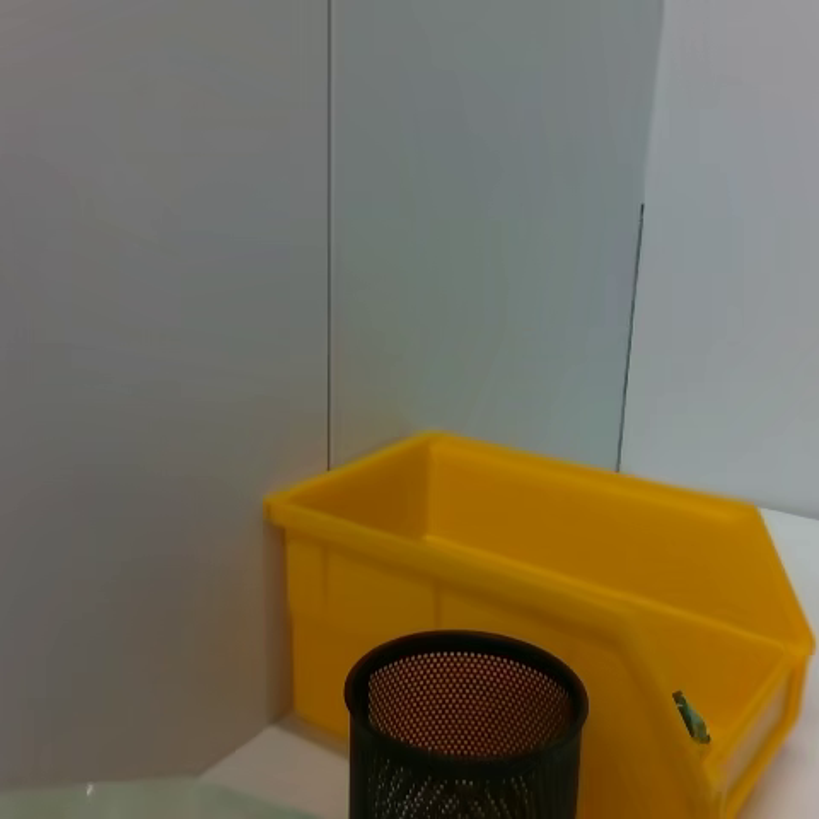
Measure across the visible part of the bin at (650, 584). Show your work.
Actual size ≈ 23.6 cm
Edges: (289, 571), (800, 692)
Size in the image = sqrt((800 - 289)^2 + (692 - 571)^2) = 525 px
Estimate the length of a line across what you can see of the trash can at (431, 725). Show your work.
Actual size ≈ 7.4 cm
Edges: (350, 725), (582, 725)
Size in the image = 582 - 350 = 232 px
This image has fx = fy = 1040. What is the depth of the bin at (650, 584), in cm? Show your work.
Distance from the camera = focal length * actual size / size in the image = 1040 * 23.6 / 525 = 46.8 cm
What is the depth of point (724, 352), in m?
0.802
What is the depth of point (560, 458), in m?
0.767
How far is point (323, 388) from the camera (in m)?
0.498
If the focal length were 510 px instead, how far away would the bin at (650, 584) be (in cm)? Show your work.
Distance from the camera = focal length * actual size / size in the image = 510 * 23.6 / 525 = 22.9 cm
